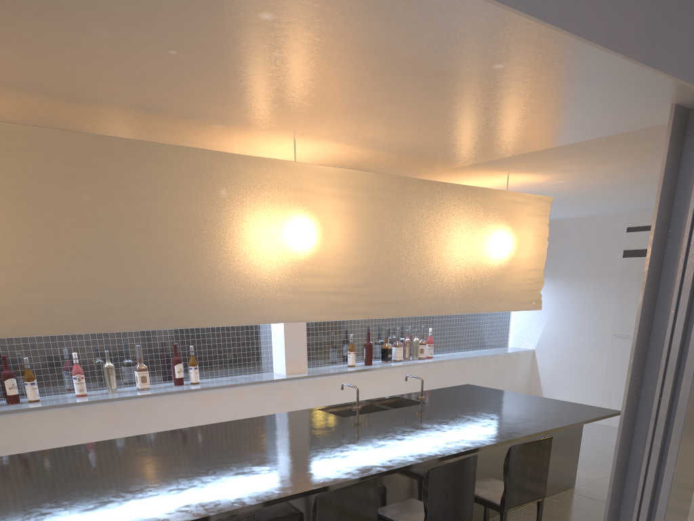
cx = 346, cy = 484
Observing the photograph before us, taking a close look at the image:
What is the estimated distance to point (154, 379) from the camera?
8.42ft

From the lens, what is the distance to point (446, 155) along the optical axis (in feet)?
5.64

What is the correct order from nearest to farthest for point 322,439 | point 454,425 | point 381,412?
1. point 322,439
2. point 454,425
3. point 381,412

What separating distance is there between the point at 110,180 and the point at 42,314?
0.34 metres

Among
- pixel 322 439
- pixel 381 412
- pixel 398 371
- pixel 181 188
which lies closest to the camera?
pixel 181 188

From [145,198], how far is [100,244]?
0.51ft

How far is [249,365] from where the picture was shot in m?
2.83

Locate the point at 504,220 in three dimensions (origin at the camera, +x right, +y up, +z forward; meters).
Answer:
(0.57, 0.96, 2.03)

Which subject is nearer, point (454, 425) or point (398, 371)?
point (454, 425)

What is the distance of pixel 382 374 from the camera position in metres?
3.10

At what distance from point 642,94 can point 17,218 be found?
134 centimetres

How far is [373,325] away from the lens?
323cm

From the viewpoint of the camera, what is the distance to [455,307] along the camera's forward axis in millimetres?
2001

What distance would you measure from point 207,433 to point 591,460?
195 cm

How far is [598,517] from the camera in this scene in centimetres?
215

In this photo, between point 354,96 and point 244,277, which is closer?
point 354,96

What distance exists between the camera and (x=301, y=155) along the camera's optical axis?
1.71 m

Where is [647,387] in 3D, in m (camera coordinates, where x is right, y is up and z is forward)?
(0.80, 0.26, 1.48)

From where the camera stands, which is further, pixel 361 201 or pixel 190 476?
pixel 361 201

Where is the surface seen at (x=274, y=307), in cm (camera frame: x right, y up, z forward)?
(-20, 50, 158)

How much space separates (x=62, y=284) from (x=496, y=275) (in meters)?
1.49

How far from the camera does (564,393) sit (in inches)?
147

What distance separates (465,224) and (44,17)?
1409 millimetres
